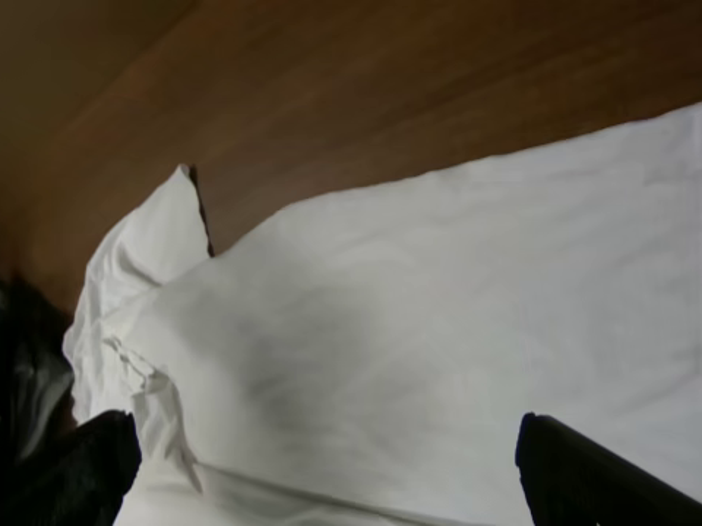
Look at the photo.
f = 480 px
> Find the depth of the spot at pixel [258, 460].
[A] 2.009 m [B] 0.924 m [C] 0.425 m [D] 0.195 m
[C]
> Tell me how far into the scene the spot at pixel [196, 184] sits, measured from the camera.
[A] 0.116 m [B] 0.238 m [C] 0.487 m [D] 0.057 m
[C]
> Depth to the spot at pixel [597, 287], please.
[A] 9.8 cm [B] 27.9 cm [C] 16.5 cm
[B]
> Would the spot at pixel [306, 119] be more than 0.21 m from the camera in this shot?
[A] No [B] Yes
[B]
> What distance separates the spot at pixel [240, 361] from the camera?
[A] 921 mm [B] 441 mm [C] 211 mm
[B]
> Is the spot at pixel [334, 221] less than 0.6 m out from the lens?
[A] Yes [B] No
[A]
